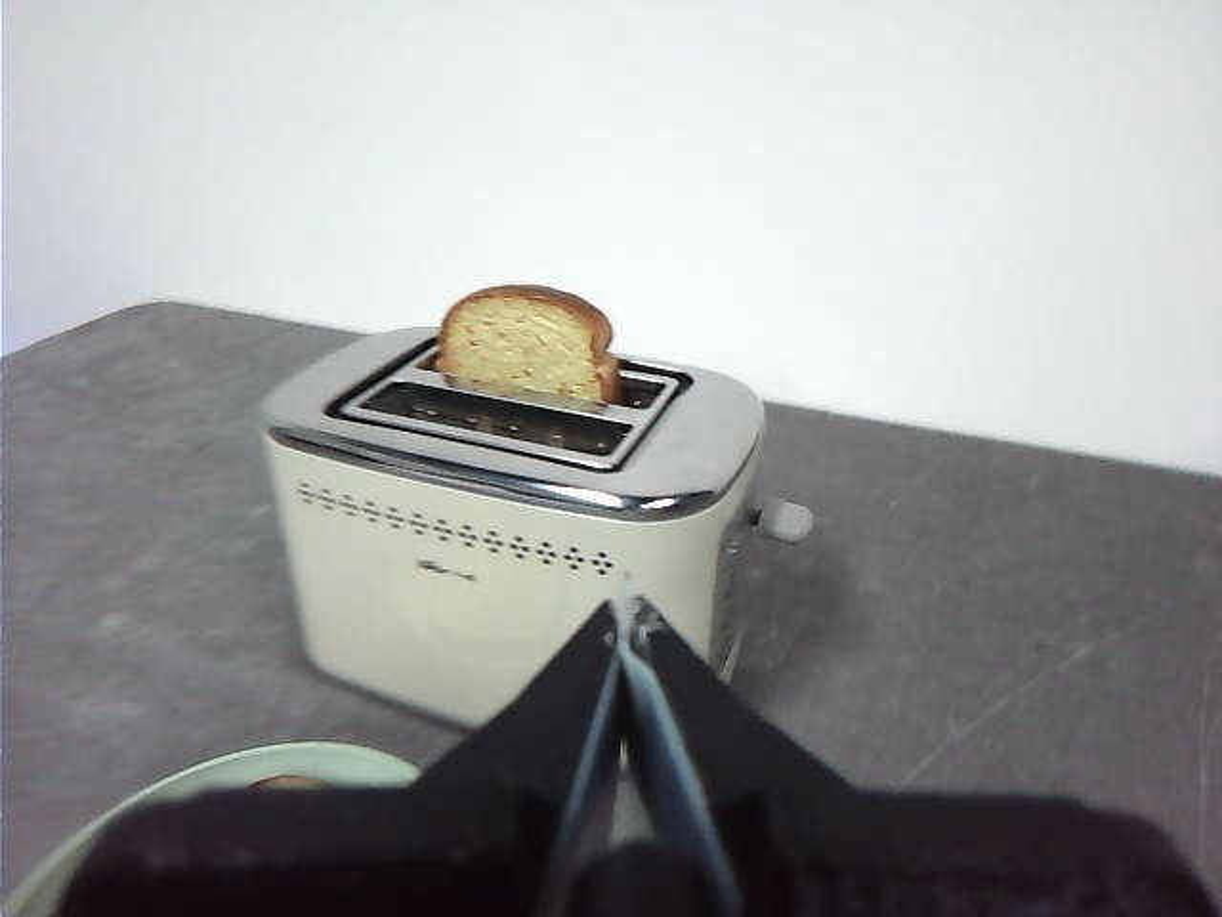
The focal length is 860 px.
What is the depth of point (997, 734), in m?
0.487
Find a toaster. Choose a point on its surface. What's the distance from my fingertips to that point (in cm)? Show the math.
Where the fingertips would meet: pixel (625, 622), depth: about 13.4 cm
Toaster: pixel (499, 537), depth: about 38.8 cm
Ahead = object depth - fingertip depth = 38.8 - 13.4 = 25.4 cm
Right of the fingertips: about -5.7 cm
Down from the fingertips: about 1.1 cm
Straight-line distance = sqrt(ahead^2 + right^2 + down^2) = sqrt(25.4^2 + (-5.7)^2 + 1.1^2) = 26.1 cm
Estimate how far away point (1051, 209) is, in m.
0.686
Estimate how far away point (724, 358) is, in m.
0.842
